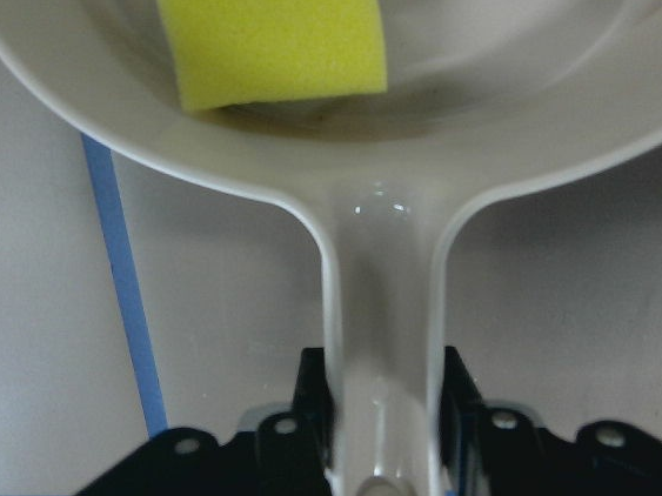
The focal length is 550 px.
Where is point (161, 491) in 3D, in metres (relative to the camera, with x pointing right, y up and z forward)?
(-0.028, -0.041, 0.092)

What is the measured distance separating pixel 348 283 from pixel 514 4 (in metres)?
0.106

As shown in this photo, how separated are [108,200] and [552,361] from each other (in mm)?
190

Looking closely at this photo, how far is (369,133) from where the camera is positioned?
0.177 metres

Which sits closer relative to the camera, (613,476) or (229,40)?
(613,476)

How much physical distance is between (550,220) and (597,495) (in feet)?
0.425

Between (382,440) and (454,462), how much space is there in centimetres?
2.5

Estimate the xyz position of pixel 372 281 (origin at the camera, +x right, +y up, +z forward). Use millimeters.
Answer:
(11, -9, 145)

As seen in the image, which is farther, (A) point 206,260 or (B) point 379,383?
(A) point 206,260

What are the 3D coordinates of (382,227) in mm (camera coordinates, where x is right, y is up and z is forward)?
(14, 5, 145)

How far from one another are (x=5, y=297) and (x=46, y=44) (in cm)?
13.1

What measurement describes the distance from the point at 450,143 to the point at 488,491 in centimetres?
10.1

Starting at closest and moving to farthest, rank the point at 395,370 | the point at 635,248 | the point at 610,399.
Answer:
the point at 395,370 < the point at 635,248 < the point at 610,399

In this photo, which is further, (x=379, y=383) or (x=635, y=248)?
(x=635, y=248)

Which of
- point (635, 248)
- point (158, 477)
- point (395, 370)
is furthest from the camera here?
point (635, 248)

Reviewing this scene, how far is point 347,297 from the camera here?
0.468 ft

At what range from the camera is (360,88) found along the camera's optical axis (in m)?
0.161

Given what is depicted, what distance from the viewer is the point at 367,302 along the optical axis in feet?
0.473

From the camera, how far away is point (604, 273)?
0.212 metres

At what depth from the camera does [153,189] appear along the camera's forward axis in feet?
0.692

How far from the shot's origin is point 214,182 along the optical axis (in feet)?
0.448

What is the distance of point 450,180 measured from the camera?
0.466 feet

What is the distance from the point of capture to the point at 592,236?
0.208 metres
